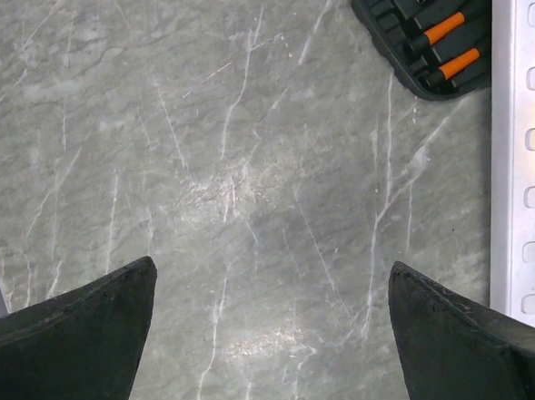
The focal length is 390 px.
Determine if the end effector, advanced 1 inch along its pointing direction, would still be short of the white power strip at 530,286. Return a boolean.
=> true
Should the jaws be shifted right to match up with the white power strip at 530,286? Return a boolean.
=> true
